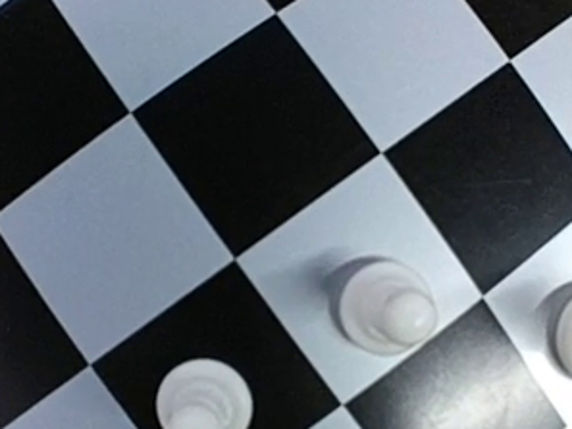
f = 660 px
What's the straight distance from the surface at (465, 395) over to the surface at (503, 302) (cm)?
1.8 centimetres

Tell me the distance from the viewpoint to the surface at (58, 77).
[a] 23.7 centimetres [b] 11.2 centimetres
b

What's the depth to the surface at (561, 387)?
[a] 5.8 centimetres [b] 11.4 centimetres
b

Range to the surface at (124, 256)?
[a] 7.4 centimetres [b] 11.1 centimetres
b

